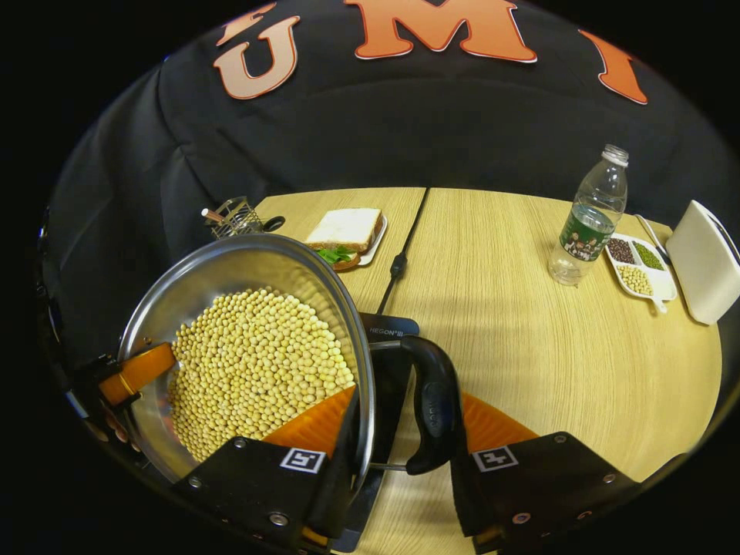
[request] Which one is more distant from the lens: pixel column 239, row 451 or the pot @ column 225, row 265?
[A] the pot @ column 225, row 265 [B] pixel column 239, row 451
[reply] A
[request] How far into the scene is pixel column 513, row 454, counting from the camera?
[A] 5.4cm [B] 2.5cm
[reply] A
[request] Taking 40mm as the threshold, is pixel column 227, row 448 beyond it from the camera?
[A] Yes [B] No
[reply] A
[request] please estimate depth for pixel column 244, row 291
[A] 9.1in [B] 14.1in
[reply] A
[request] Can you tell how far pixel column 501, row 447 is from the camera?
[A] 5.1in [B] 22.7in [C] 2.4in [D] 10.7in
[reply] C
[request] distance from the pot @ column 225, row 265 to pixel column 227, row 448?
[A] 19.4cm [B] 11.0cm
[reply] A
